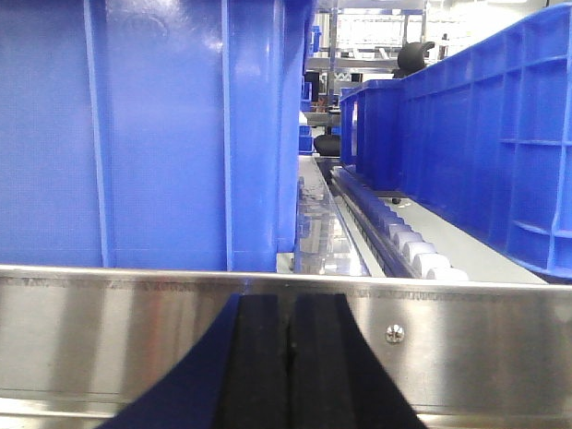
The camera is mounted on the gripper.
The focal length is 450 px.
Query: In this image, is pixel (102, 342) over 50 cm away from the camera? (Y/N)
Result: N
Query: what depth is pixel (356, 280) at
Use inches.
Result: Approx. 9.5 in
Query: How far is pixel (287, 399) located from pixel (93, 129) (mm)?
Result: Approx. 192 mm
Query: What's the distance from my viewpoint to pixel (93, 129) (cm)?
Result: Approx. 22.6 cm
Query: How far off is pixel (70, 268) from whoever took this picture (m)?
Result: Approx. 0.234 m
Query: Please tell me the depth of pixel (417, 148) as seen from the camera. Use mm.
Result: Approx. 604 mm
